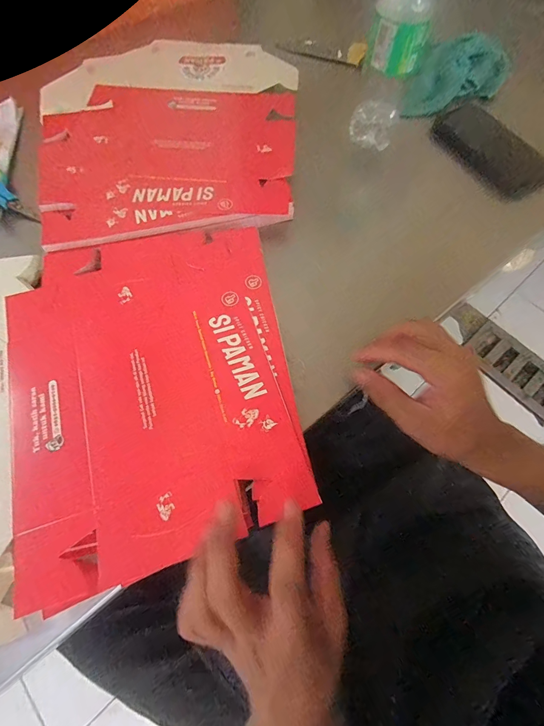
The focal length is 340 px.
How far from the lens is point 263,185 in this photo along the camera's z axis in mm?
405

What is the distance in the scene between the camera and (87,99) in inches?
18.23

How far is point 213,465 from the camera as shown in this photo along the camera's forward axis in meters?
0.276

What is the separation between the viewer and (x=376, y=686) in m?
0.323

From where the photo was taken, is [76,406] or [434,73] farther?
[434,73]

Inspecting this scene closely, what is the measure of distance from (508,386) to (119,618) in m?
1.324

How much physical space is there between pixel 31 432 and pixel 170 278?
188 millimetres

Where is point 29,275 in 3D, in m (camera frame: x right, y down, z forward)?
(-0.253, -0.091, 0.355)

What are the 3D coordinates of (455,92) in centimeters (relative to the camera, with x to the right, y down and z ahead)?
(27.6, -40.6, 51.2)

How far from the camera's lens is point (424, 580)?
0.373 metres

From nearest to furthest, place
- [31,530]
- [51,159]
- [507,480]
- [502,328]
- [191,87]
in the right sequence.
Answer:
[31,530] < [507,480] < [51,159] < [191,87] < [502,328]

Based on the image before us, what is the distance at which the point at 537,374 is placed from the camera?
1250mm

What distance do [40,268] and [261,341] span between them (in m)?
0.250

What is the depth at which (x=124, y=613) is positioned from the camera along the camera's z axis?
1.199 ft

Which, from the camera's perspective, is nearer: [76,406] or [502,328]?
[76,406]

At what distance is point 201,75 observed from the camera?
0.493 metres

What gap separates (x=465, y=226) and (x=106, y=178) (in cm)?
77.8

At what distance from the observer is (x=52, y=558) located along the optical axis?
0.810 feet

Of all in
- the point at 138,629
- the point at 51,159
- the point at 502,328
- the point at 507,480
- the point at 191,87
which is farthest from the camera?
the point at 502,328

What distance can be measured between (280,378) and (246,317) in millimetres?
72

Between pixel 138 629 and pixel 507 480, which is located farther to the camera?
pixel 138 629

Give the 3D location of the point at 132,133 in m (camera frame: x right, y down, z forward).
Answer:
(-0.179, -0.295, 0.439)

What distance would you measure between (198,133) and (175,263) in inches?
8.21
